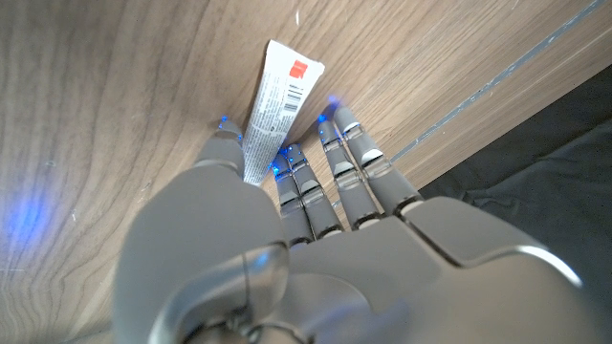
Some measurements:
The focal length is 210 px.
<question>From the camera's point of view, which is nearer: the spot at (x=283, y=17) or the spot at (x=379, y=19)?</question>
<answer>The spot at (x=283, y=17).</answer>
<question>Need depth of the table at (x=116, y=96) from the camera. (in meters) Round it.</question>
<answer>Approximately 0.11 metres.</answer>
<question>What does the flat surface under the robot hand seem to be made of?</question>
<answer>Wood or wood-look laminate</answer>
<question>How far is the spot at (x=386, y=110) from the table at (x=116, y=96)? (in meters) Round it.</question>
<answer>Approximately 0.20 metres.</answer>
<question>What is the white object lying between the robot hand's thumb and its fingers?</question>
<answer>A white squeeze tube</answer>
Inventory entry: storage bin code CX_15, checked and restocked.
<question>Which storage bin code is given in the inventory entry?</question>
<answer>The storage bin code is CX_15.</answer>
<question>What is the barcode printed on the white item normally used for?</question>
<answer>It is scanned to identify a product, such as at a checkout.</answer>
